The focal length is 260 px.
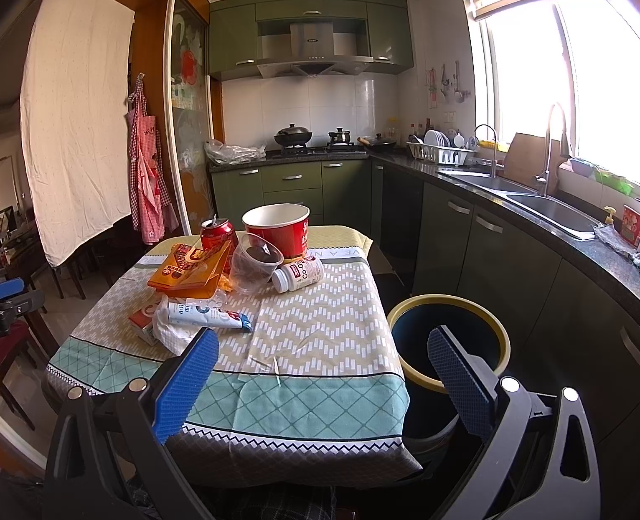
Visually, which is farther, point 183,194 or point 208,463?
point 183,194

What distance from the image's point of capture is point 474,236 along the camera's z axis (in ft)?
2.540

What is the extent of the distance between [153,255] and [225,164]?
1.430 m

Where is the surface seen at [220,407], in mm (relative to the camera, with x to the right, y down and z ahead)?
(-112, 165, 240)

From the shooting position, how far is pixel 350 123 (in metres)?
2.205

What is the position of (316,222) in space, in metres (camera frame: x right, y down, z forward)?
(-0.033, -0.306, 2.108)

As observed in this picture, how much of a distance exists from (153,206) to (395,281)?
1597 millimetres

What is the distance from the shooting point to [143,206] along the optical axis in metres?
1.221

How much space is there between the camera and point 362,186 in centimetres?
198.6

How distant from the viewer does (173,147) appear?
1184mm

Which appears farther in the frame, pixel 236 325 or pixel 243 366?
pixel 236 325

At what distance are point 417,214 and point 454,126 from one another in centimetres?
88.7

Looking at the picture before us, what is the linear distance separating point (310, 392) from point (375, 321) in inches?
5.78

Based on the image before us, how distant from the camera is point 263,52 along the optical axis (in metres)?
1.756

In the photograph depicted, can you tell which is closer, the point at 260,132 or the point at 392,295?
the point at 392,295

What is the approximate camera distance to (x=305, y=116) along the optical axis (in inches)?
84.36

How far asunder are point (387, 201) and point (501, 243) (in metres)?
1.100

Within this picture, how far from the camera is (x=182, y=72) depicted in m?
1.184

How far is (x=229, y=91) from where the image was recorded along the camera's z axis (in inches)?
76.86

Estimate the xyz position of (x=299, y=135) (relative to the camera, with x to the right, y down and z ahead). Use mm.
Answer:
(-168, -1011, 1918)

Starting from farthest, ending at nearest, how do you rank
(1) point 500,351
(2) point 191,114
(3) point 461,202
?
1. (2) point 191,114
2. (3) point 461,202
3. (1) point 500,351

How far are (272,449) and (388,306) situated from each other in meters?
1.288

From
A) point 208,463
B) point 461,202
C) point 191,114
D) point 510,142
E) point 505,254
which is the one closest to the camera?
point 208,463
